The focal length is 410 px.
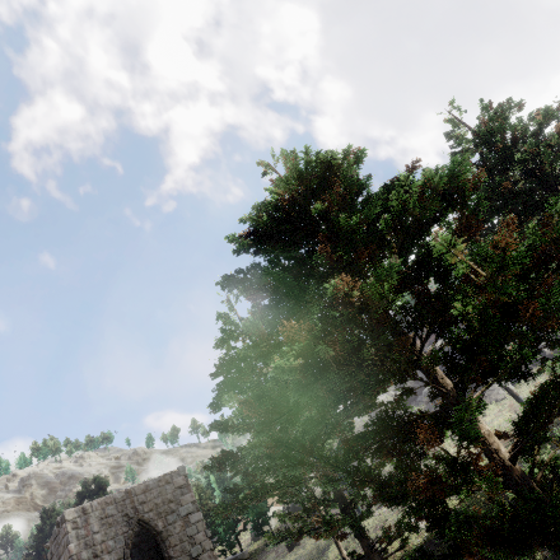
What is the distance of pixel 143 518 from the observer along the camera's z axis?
19.2 meters

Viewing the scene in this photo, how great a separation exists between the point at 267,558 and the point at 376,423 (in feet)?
158

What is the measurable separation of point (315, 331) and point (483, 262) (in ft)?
5.53

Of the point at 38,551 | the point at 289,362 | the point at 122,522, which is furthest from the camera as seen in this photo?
the point at 38,551

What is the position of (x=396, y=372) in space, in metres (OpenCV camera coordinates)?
(1.41, 1.12, 5.44)

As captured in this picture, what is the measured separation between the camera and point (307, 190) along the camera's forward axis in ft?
20.0

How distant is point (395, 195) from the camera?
6127mm

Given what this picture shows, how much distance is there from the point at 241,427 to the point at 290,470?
6.14m

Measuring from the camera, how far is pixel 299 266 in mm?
6736

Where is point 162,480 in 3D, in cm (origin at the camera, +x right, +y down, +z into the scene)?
(-592, 981, 2073)

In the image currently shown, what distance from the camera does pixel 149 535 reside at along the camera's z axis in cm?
2394

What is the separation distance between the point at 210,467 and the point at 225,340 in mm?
4189

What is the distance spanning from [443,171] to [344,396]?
11.1 feet

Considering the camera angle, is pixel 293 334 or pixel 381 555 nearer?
pixel 293 334

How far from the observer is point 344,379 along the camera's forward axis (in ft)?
14.8

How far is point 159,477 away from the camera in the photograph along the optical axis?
20747 mm

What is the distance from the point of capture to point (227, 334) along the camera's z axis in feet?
50.0

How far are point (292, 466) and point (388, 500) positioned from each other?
48.3 inches

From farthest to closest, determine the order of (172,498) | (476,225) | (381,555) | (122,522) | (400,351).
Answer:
(172,498) → (122,522) → (381,555) → (476,225) → (400,351)

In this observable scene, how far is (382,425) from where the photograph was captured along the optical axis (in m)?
6.26

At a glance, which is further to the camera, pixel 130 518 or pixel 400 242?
pixel 130 518

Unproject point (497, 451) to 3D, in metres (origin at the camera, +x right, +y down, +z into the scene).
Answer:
(2.55, 2.01, 5.48)

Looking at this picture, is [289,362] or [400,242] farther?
[400,242]
